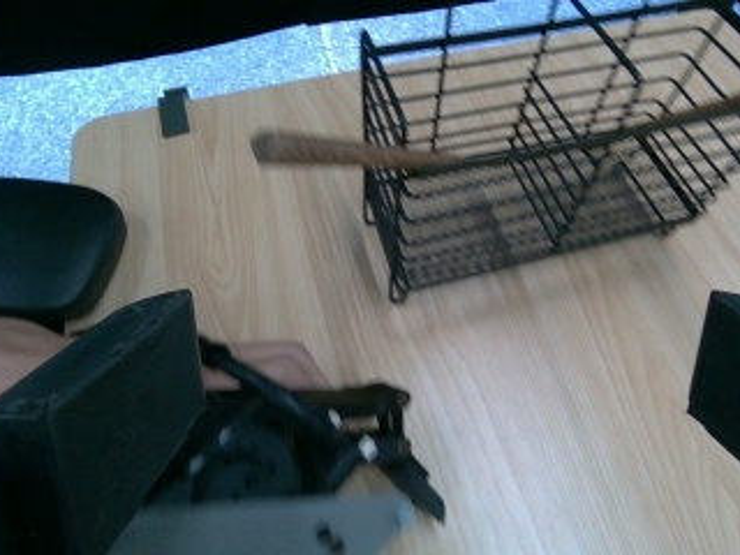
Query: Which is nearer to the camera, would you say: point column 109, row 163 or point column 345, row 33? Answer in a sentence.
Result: Point column 109, row 163 and point column 345, row 33 differ in depth, and the closer of them is point column 109, row 163.
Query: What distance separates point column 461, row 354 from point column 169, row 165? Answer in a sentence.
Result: The distance separating point column 461, row 354 and point column 169, row 165 is roughly 0.254 m.
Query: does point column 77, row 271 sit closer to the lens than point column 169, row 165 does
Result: yes
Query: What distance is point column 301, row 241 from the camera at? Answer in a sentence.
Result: The camera sees point column 301, row 241 at a depth of 0.342 m.
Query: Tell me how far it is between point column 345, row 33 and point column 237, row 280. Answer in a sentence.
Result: The distance from point column 345, row 33 to point column 237, row 280 is 1.337 m.
